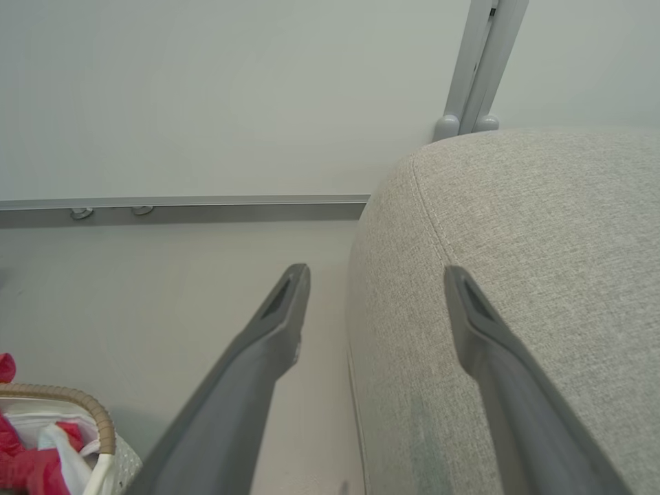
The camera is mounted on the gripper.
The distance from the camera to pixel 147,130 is 527 millimeters.
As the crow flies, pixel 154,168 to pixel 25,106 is 176 millimeters.
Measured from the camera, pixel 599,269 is 153 millimeters away.
